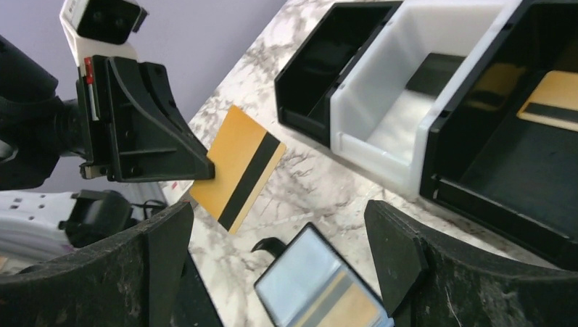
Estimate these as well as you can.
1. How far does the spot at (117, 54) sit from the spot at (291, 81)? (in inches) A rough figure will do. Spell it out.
nine inches
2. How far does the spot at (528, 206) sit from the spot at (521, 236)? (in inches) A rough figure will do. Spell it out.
two inches
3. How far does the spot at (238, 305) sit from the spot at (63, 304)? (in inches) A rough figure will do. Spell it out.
fourteen inches
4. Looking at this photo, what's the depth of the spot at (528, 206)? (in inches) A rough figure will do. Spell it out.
nine inches
